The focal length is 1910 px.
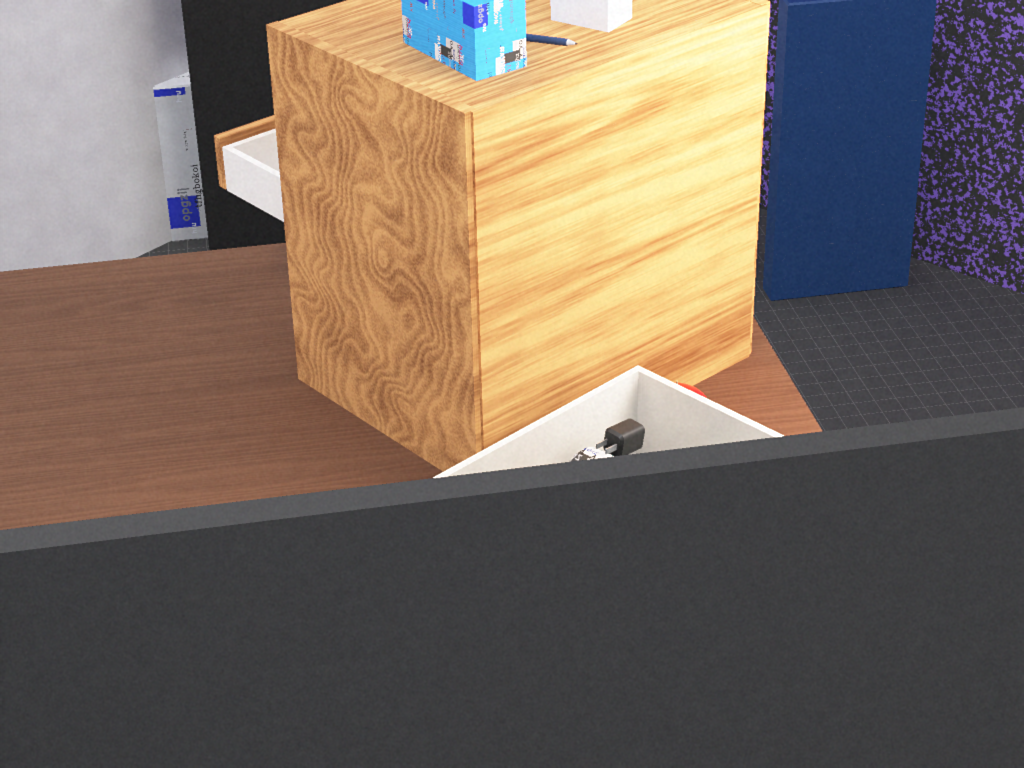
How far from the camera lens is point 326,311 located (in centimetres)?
209.2

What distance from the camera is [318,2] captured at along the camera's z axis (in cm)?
414.3

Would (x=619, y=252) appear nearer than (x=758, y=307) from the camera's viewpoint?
Yes

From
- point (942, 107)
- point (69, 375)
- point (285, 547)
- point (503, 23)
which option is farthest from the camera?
point (942, 107)

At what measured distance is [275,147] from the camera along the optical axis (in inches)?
87.62

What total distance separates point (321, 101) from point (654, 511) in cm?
104.4

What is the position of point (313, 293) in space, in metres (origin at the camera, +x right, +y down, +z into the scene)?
(-0.218, -0.099, 2.099)

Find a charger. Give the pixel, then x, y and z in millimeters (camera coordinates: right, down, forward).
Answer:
(623, 438), at (110, 54, 1884)

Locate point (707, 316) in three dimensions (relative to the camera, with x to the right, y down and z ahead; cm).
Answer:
(21.9, -7.5, 213.6)

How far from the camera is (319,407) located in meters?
2.142

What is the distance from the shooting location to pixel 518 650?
103.3cm

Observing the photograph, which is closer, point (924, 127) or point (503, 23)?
point (503, 23)

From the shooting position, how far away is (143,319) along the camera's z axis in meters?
2.322

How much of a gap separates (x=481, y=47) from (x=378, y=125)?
0.138 meters

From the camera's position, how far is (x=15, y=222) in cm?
418.5

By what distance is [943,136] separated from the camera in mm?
4232

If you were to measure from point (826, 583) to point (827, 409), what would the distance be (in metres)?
2.860

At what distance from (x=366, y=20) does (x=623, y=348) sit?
440mm
